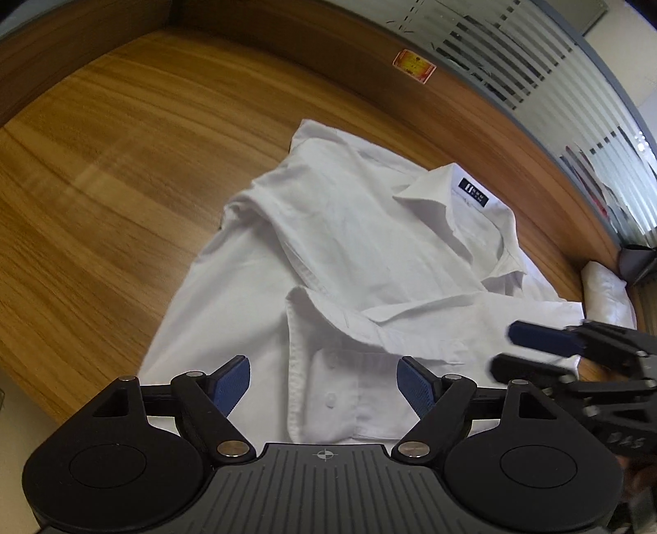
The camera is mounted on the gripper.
I want to know how far the wooden table at pixel [123, 185] is from the camera. Use centimeters. Answer: 22.4
How far into the scene is the point at [459, 90], counting from the camera? Use centimeters. Answer: 38.2
The white button-up shirt at pixel [353, 247] and the orange sticker at pixel [414, 66]: which of them is farther from the lens? Answer: orange sticker
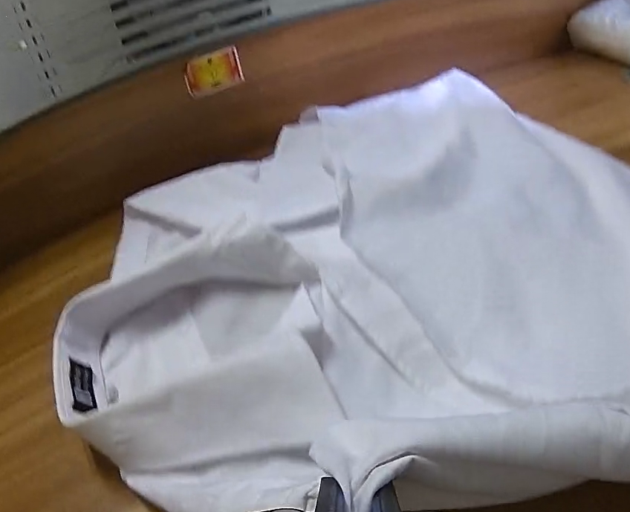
I want to know how far the white shirt at pixel [437, 299] is from the camera. Use centimeters. Answer: 31.3
How far into the scene is the point at [111, 425], counting from the camera? Use centimeters. Answer: 26.5
The point at [288, 191] and the point at [349, 110]: which of them is farther from the lens? Answer: point at [349, 110]
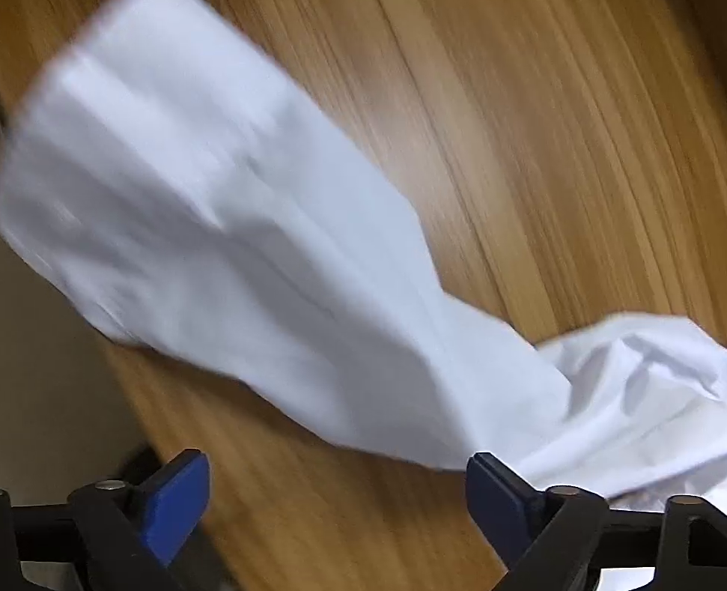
I want to know how far the point at [685, 210] is from the camera. Use centimeters. Answer: 36.3
How far into the scene is the wooden desk at pixel [534, 104], counting from the camera? Use centimeters. Answer: 28.5
The point at [575, 102] and the point at [460, 207]: which of them is farther from the lens? Answer: point at [575, 102]
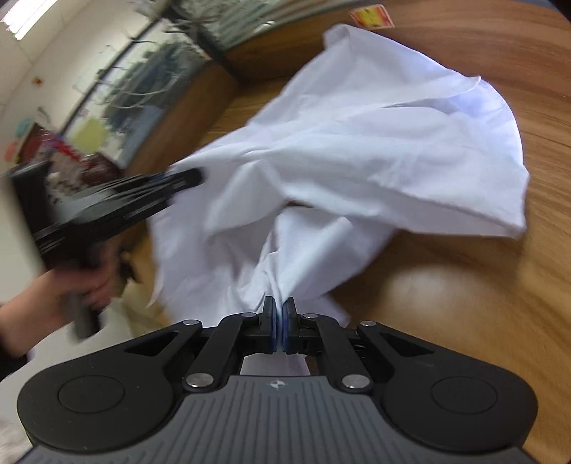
I want to know how far the point at [493, 252] is from the camera. Use centimeters. Answer: 16.2
How far into the scene is the point at [348, 424], counting from the camera? Use centimeters. Answer: 4.3
The point at [203, 392] and the point at [434, 253]: which of them is farther from the lens? Answer: point at [434, 253]
